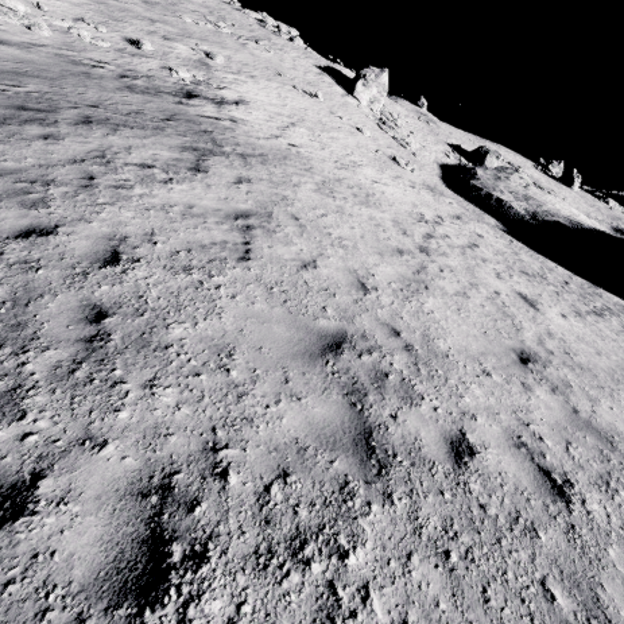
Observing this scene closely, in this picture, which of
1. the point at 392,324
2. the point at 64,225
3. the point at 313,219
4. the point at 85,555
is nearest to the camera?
the point at 85,555

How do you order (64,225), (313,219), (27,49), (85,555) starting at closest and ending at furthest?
(85,555) < (64,225) < (313,219) < (27,49)

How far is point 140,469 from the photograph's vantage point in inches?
121

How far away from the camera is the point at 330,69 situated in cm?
4114

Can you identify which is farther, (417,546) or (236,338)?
(236,338)

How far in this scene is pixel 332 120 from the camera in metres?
29.3

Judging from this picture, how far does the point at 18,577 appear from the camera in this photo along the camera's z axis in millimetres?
2257

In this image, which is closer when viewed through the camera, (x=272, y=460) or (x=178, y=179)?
(x=272, y=460)

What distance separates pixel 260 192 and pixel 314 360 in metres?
6.34

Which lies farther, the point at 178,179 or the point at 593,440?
the point at 178,179

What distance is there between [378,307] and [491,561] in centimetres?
424

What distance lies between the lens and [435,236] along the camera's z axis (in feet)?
48.1

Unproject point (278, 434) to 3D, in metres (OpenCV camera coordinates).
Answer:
(-0.31, 1.12, 3.86)

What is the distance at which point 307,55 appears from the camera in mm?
41487

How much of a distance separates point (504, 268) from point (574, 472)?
11.5 m

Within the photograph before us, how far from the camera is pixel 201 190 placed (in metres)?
8.93

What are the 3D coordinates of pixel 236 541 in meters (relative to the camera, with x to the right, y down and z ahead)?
(-0.52, 1.56, 2.85)

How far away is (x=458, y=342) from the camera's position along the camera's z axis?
722 centimetres

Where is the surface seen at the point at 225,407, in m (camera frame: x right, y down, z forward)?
(-0.81, 0.89, 3.93)

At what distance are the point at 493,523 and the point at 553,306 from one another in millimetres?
10875

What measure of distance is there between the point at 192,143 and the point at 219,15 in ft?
117

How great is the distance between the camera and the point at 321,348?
544 cm

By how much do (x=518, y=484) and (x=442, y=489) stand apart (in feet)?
3.28
